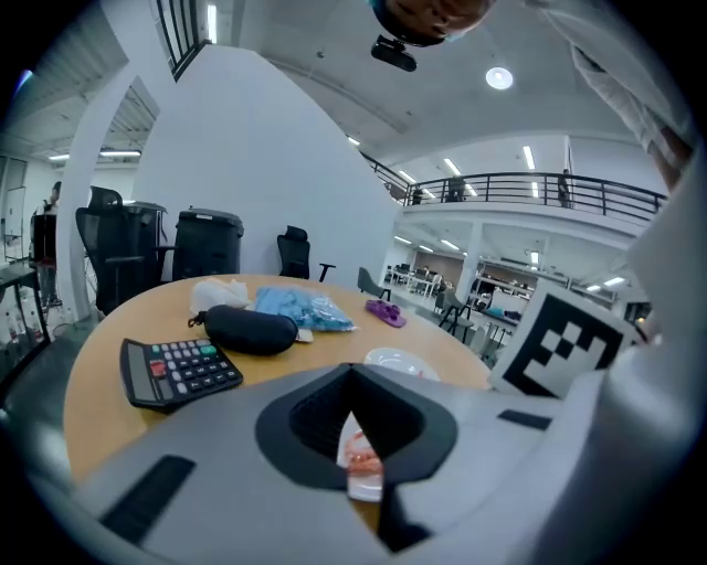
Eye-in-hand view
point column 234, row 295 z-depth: 34.4 cm.
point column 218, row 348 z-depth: 21.1 cm.
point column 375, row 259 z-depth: 318.8 cm.
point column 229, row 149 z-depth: 132.7 cm.
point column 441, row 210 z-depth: 358.4 cm.
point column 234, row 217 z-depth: 123.4 cm.
